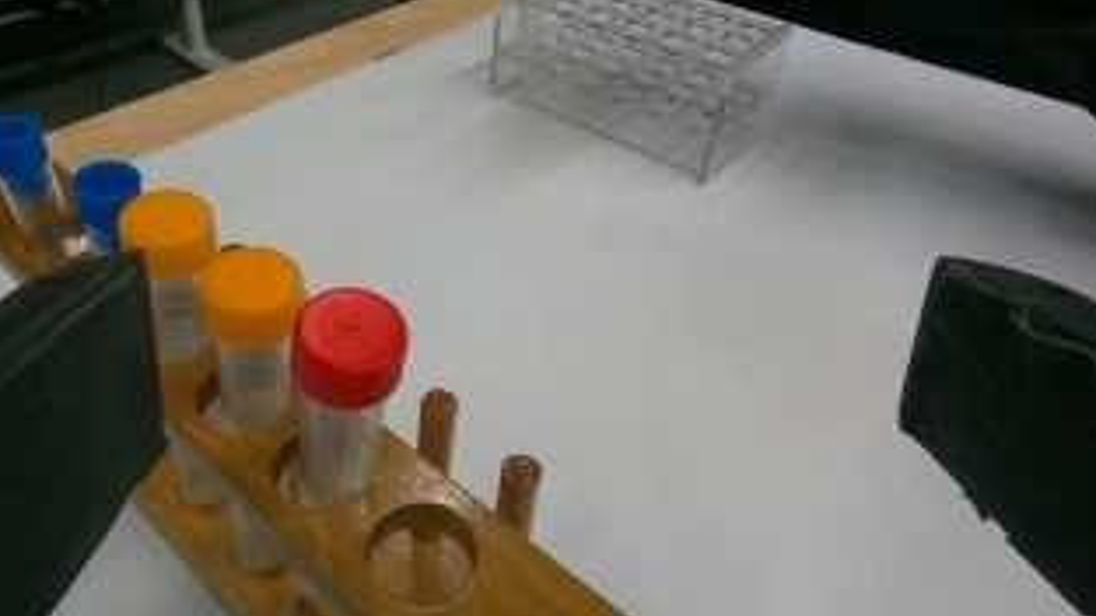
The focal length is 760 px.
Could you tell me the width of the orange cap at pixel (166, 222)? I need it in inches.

0.8 inches.

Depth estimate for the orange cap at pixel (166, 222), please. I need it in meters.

0.171 meters.

